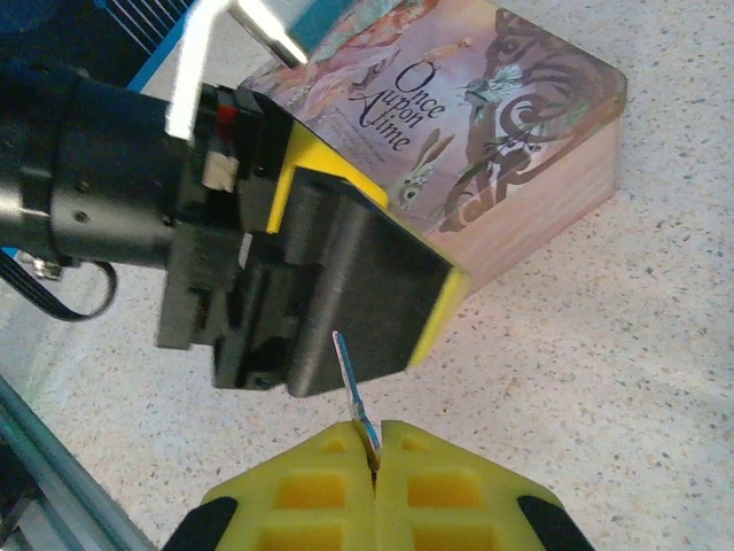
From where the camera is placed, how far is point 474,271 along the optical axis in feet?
0.894

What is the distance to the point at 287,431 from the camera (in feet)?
1.008

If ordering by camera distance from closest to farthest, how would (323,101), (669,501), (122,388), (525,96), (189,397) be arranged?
(669,501)
(525,96)
(323,101)
(189,397)
(122,388)

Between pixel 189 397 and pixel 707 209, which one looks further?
pixel 189 397

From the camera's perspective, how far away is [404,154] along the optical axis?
0.855 feet

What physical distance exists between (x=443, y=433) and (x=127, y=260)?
19.6cm

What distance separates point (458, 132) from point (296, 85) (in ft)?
0.503

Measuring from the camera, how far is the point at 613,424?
0.229m

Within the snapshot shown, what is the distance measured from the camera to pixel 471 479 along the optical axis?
0.227 feet

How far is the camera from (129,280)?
1.534 ft

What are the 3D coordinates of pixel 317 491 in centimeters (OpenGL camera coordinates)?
(-0.8, -3.5, -7.3)

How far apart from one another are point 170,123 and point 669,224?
0.270m

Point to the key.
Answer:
[351,385]

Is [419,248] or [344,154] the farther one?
[344,154]

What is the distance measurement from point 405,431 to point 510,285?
8.67 inches

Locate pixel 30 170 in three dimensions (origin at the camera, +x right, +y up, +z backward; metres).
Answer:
(-0.091, 0.029, -0.119)

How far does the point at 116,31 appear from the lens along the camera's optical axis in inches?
28.07

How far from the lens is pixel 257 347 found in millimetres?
126

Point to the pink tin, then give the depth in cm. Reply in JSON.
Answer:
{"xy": [493, 126], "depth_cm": 24.0}
